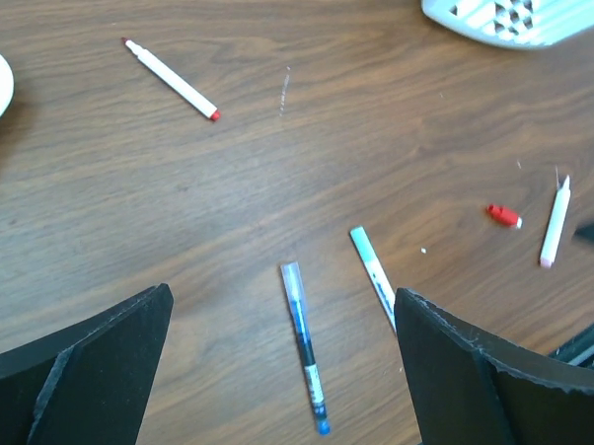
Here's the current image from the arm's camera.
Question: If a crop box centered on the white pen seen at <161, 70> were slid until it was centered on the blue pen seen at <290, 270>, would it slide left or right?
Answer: right

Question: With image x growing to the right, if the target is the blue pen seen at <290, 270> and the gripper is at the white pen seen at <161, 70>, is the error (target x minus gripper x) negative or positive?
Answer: positive

